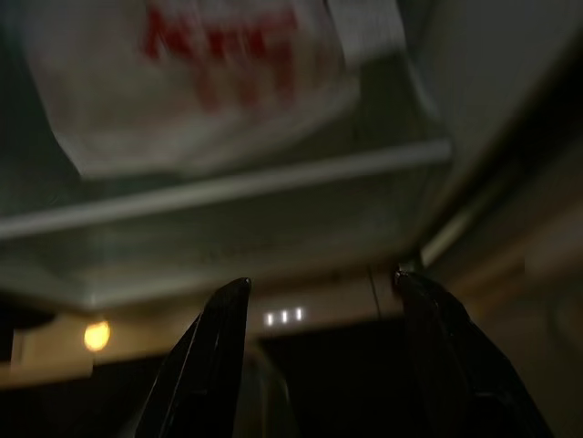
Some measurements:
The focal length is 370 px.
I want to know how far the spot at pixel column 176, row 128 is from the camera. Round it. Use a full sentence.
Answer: The camera sees the spot at pixel column 176, row 128 at a depth of 28 centimeters.
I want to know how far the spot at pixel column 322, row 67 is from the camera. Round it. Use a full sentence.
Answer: The camera sees the spot at pixel column 322, row 67 at a depth of 26 centimeters.
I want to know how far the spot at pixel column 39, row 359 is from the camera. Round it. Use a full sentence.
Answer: The camera sees the spot at pixel column 39, row 359 at a depth of 52 centimeters.
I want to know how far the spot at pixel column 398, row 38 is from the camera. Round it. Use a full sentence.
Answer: The camera sees the spot at pixel column 398, row 38 at a depth of 27 centimeters.
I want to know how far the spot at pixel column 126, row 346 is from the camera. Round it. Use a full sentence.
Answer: The camera sees the spot at pixel column 126, row 346 at a depth of 52 centimeters.
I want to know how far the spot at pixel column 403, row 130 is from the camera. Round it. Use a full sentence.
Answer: The camera sees the spot at pixel column 403, row 130 at a depth of 32 centimeters.
